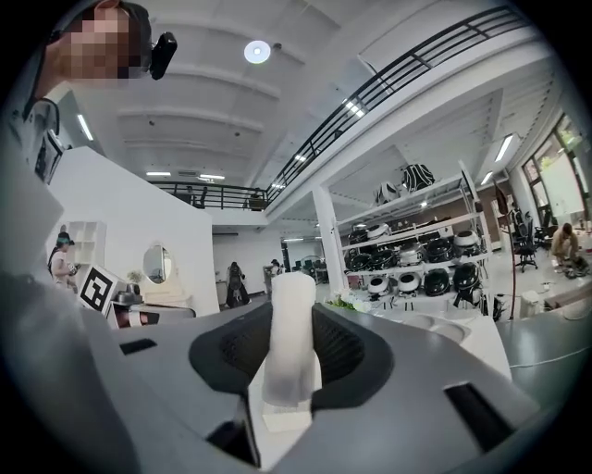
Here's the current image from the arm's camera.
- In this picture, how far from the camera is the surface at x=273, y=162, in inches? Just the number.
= 253
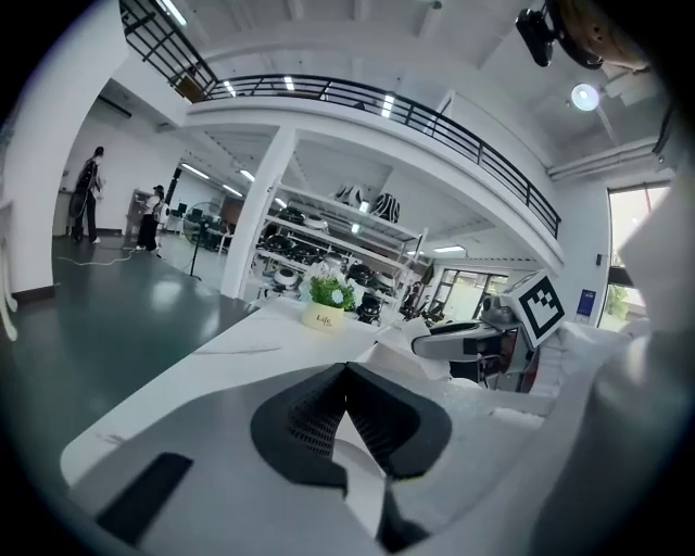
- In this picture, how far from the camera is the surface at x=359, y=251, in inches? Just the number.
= 75
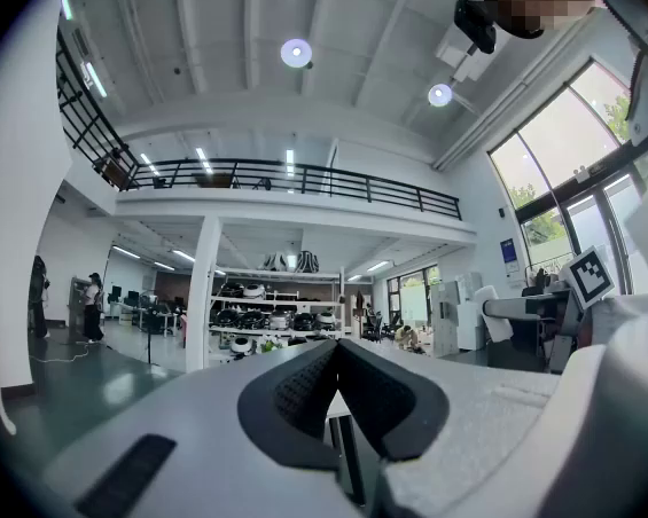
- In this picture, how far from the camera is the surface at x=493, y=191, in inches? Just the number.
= 106
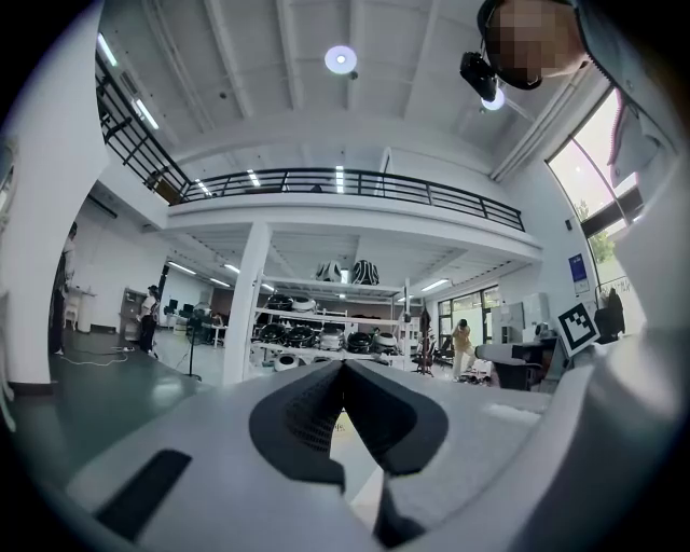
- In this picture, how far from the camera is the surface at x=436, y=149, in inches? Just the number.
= 114
